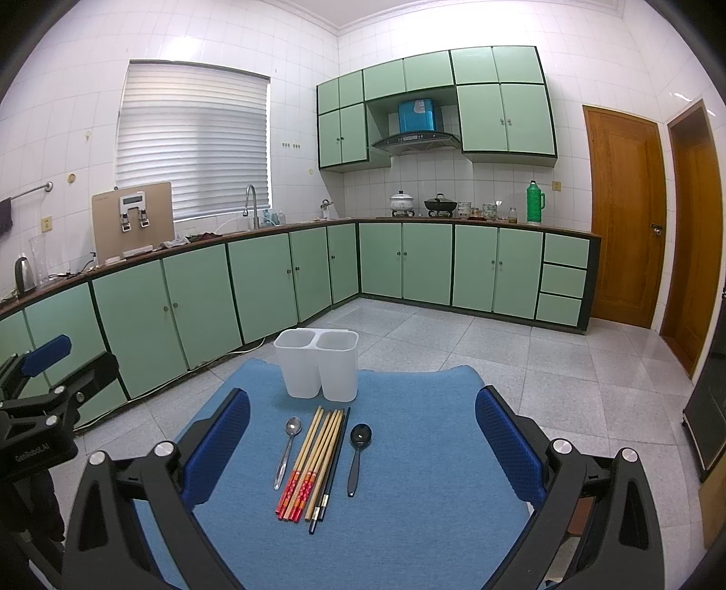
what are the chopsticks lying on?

They're lying on a blue cloth-covered surface.

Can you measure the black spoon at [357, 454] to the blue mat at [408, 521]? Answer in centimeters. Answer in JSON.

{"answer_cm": 14}

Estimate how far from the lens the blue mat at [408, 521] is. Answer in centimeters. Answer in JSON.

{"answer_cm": 27}

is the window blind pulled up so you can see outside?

No, the blind is down and covers the window.

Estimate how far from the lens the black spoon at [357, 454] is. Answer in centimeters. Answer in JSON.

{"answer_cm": 38}

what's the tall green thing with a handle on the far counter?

It looks like a green thermos flask.

